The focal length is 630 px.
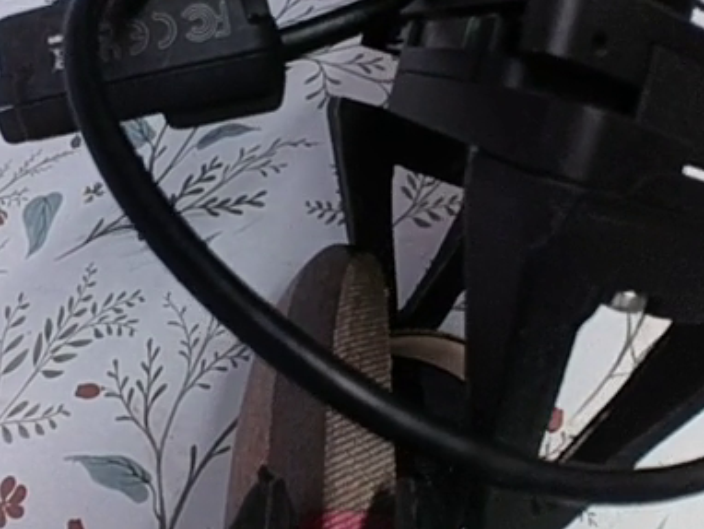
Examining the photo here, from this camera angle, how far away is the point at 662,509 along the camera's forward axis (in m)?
0.16

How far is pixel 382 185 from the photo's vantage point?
0.569 feet

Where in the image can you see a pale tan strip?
[435, 356]

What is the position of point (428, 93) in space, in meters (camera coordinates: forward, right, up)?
(0.106, 0.013, 0.030)

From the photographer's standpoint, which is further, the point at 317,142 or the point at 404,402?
the point at 317,142

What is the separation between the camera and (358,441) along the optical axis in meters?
0.09

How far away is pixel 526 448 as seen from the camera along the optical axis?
9.5 cm

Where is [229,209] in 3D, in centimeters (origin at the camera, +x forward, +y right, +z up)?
(23.8, -4.7, 2.1)

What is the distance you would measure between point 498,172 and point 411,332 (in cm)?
10.2

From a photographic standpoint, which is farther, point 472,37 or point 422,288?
point 422,288

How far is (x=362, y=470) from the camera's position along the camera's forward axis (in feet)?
0.29

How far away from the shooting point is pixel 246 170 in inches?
9.79

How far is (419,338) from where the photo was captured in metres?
0.18

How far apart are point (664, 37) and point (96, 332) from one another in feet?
0.65

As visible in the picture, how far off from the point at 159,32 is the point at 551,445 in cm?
15.1

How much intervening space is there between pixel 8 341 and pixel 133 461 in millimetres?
74

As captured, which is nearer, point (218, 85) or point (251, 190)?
point (218, 85)

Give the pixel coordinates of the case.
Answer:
[362, 316]

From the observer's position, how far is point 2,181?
0.861 ft
